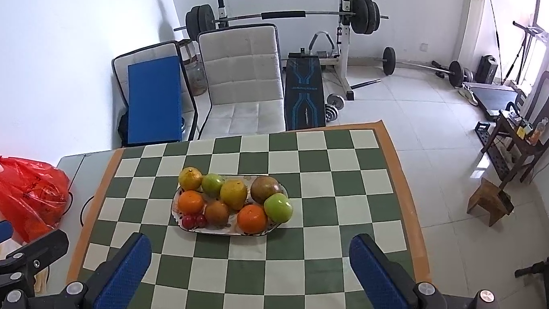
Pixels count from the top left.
[INFO] gripper opening for the green apple near (279, 210): 52mm
[INFO] depth of the tray near (231, 228): 530mm
